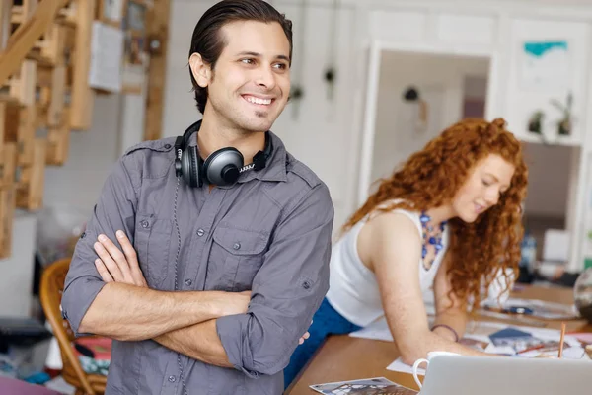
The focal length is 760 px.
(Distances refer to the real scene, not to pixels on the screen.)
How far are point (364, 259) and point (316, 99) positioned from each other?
3739 mm

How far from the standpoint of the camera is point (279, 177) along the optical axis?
165 centimetres

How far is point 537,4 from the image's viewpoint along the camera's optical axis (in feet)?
18.8

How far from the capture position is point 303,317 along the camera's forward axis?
1545 mm

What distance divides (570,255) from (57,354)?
382cm

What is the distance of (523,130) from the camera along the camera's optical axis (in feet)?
18.9

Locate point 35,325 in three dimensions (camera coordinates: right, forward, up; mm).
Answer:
(-1259, 3684, -616)

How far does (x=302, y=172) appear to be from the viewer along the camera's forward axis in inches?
66.2

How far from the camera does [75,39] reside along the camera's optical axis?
12.3ft

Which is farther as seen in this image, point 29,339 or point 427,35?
point 427,35

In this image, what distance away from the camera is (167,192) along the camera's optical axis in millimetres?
1660

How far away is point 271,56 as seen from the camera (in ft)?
5.27

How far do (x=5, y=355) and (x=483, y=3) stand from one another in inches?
164

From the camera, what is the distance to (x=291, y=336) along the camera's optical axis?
4.99 feet

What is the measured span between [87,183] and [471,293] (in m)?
3.73

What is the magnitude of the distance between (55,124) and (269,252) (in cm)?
236

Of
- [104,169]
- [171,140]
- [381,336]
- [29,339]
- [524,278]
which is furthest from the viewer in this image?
[104,169]

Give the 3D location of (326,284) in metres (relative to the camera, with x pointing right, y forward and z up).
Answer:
(0.06, 1.64, -0.19)

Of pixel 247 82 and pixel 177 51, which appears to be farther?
pixel 177 51

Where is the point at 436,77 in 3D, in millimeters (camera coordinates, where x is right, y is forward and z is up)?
(1146, 6223, 977)

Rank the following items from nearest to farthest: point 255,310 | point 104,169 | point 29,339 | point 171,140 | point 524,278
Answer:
1. point 255,310
2. point 171,140
3. point 29,339
4. point 524,278
5. point 104,169

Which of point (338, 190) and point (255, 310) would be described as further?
point (338, 190)

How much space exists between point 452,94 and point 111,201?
4.95 meters
